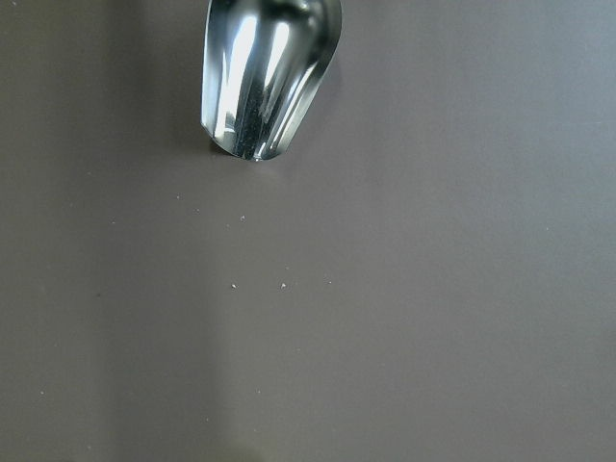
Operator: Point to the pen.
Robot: I don't see any pen in this image.
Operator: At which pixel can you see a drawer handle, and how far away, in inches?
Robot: No drawer handle in view, so I can't say.
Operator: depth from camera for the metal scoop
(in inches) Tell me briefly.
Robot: 13.2 inches, roughly.
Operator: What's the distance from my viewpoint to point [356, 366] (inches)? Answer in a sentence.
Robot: It's about 14.2 inches away.
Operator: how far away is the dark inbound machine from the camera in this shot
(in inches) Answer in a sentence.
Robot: The camera can't see the dark inbound machine from here.
